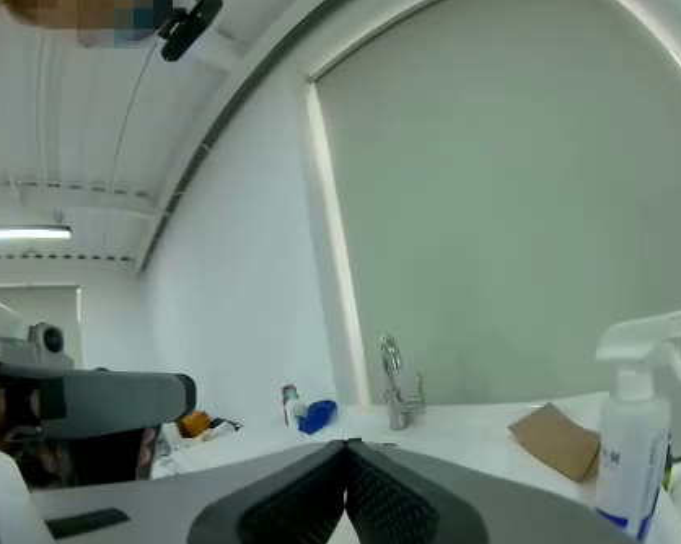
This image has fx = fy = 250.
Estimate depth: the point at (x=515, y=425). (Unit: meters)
0.371 meters.
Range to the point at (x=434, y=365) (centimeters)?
76.7 centimeters.
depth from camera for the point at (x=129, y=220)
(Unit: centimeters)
276.2 centimeters.
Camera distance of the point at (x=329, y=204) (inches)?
44.1 inches.
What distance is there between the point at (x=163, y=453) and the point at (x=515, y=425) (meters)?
1.630 meters.
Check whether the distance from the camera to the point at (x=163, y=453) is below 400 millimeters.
No.
